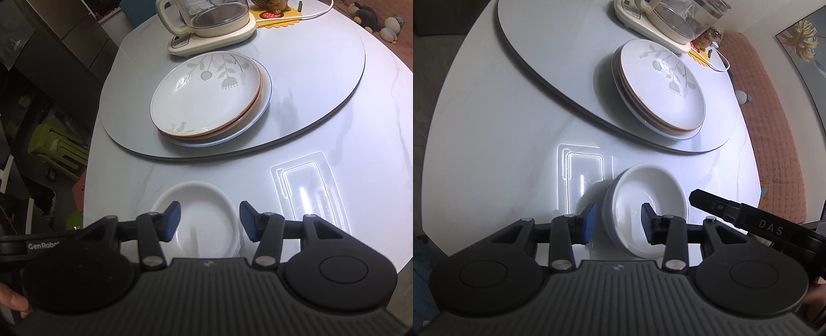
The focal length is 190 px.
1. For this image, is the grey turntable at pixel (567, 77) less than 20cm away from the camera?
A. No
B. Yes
A
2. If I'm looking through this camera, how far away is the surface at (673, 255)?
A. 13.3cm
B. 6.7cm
B
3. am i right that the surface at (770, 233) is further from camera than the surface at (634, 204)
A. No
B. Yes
A
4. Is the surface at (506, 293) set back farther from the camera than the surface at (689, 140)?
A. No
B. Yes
A
